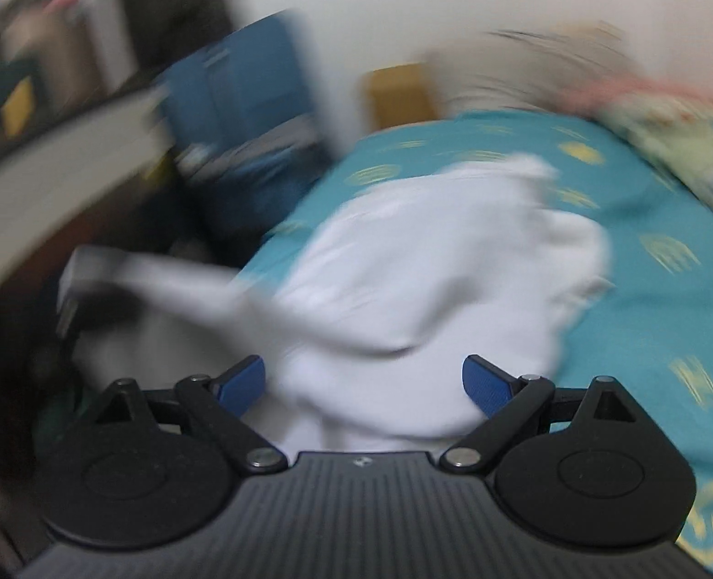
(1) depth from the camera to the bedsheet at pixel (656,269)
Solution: It's roughly 0.255m from the lens.
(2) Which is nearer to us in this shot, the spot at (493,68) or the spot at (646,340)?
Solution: The spot at (646,340) is closer.
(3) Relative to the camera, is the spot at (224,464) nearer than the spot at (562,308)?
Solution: yes
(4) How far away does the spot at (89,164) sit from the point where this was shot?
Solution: Approximately 0.470m.
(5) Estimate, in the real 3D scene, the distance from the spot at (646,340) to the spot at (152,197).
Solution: 1.335m
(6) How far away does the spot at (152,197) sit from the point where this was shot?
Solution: 1.035m or so.
